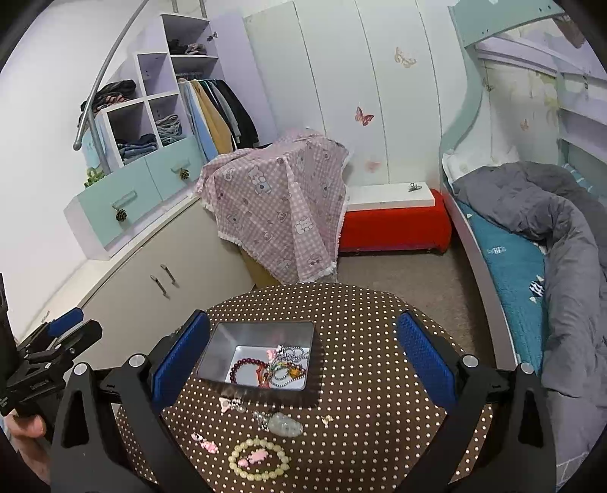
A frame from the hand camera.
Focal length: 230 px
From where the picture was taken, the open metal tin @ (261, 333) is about 306mm away.
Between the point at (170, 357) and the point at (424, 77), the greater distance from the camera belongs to the point at (424, 77).
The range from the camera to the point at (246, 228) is 1145mm.
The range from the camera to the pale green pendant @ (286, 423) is 220mm.
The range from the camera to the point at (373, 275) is 1382mm.
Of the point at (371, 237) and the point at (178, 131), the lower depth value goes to the point at (178, 131).
